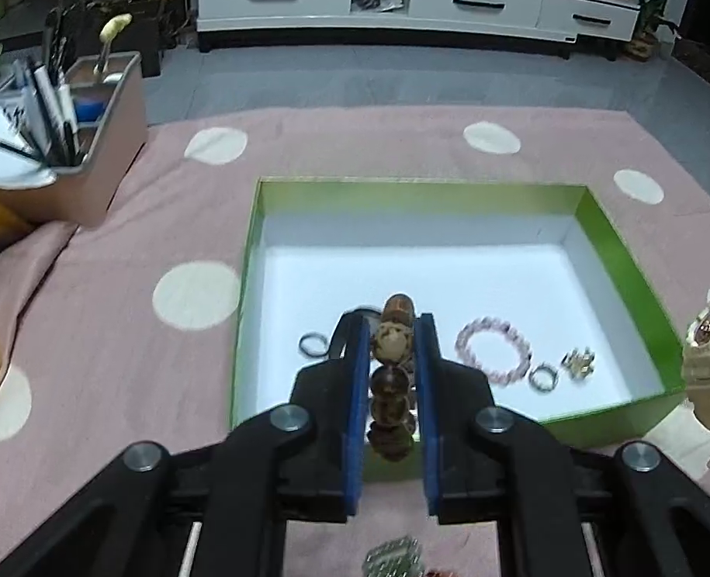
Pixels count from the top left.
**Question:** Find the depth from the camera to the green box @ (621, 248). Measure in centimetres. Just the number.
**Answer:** 32.4

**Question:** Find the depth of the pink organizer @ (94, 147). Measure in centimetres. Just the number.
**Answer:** 36.4

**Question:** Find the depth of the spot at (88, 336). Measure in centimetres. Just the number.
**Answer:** 32.3

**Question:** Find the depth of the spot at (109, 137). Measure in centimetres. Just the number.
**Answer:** 39.4

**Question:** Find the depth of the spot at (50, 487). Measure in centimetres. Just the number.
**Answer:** 24.4

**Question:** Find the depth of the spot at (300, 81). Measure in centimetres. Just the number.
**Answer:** 153.3

